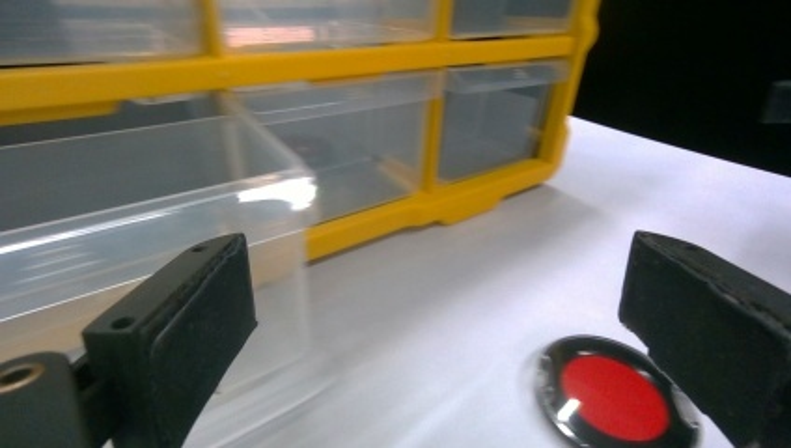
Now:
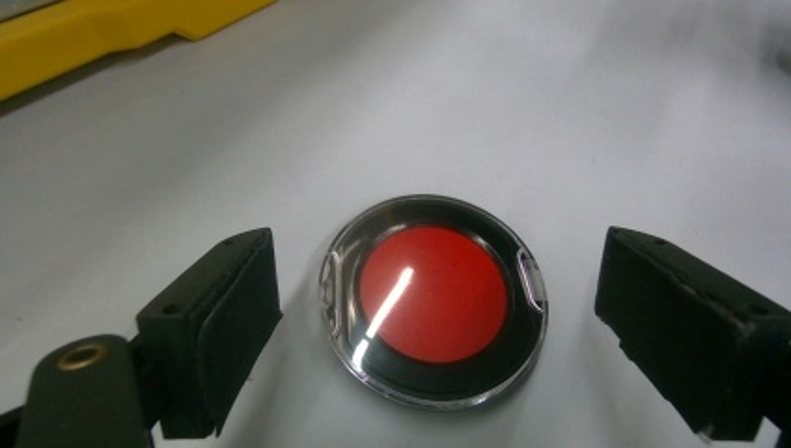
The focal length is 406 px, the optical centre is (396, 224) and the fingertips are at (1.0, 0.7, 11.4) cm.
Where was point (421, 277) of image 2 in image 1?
[605, 385]
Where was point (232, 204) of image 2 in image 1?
[471, 321]
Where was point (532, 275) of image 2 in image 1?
[685, 403]
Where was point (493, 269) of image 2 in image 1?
[655, 392]
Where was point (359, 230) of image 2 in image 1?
[561, 348]
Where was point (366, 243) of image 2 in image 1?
[565, 357]
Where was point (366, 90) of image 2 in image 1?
[554, 270]
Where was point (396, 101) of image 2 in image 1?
[576, 280]
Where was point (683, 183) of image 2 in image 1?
out of view
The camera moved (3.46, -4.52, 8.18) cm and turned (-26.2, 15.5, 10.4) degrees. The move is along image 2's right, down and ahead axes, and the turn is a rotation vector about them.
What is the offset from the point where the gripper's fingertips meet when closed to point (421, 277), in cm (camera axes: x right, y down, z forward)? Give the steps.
In image 1: (605, 385)
Lens distortion: small
Without the rotation = (605, 385) rotated by (26.2, -15.5, -10.4) degrees = (479, 161)
Parallax in y = 161 - 277 = -116 px
Pixels from centre = 161 - 224 = -63 px
Depth = (focal length × move down - pixels from centre × move ahead) / parallax = (406 × (-4.52) - (-63) × 8.18) / (-116) = (-1835.12 - (-515.34)) / (-116) = -1319.78 / (-116) = 11.4 cm
Right of the camera = (x - centre x) × depth / focal length = (421 - 396) × 11.4 / 406 = 0.7 cm
Down from the camera = (y - centre y) × depth / focal length = (277 - 224) × 11.4 / 406 = 1.5 cm
Offset = (right, down, depth) - fingertips = (0.7, 1.5, 11.4) - (1.0, 0.7, 11.4) = (-0.3, 0.8, 0.0) cm
Between the fingers? yes
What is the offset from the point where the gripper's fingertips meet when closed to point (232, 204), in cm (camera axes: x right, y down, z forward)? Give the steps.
In image 1: (471, 321)
Lens distortion: small
Without the rotation = (471, 321) rotated by (26.2, -15.5, -10.4) degrees = (358, 127)
Parallax in x = 358 - 232 = 126 px
Pixels from centre = 358 - 396 = -38 px
Depth = (focal length × move right - pixels from centre × move ahead) / parallax = (406 × 3.46 - (-38) × 8.18) / 126 = (1404.76 - (-310.84)) / 126 = 1715.6 / 126 = 13.6 cm
Right of the camera = (x - centre x) × depth / focal length = (232 - 396) × 13.6 / 406 = -5.5 cm
Down from the camera = (y - centre y) × depth / focal length = (204 - 224) × 13.6 / 406 = -0.7 cm
Offset = (right, down, depth) - fingertips = (-5.5, -0.7, 13.6) - (1.0, 0.7, 11.4) = (-6.5, -1.4, 2.2) cm
Between the fingers? no
